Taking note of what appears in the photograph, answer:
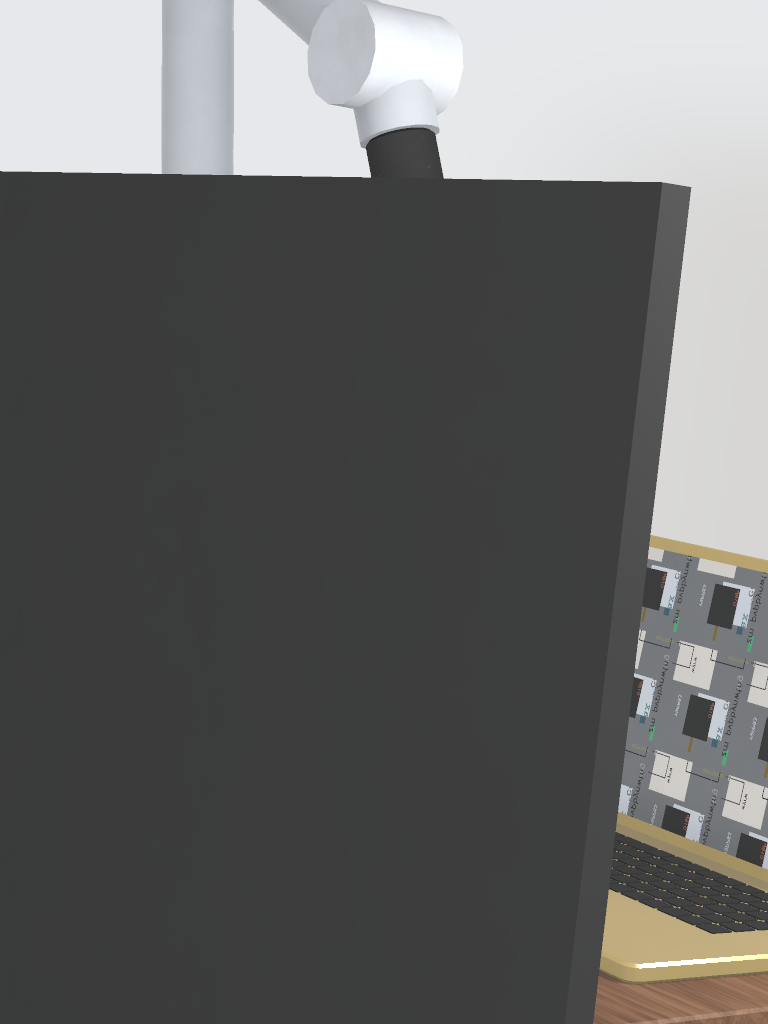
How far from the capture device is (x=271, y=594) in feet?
4.74

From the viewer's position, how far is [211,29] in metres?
2.19

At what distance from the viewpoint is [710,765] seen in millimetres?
1621

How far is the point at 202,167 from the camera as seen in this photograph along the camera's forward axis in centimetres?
218.6

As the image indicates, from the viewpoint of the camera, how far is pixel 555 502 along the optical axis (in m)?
1.22

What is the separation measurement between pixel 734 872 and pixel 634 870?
3.12 inches

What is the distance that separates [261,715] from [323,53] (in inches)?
28.67

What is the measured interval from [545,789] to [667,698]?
0.47 m

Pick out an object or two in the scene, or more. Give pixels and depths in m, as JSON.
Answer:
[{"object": "laptop", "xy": [694, 775], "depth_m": 1.634}]

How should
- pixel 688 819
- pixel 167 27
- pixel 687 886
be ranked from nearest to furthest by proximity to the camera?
pixel 687 886
pixel 688 819
pixel 167 27

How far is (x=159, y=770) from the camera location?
1.55 metres

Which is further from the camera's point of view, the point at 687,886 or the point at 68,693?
the point at 68,693

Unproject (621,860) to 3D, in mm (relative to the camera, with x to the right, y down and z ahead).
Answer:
(164, 241, 1569)

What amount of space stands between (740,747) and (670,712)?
0.08 m

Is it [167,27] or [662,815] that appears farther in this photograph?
[167,27]

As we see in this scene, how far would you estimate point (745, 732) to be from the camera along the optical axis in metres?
1.60

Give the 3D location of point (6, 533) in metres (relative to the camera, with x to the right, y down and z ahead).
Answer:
(-0.293, 0.017, 1.760)

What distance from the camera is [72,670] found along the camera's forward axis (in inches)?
65.41
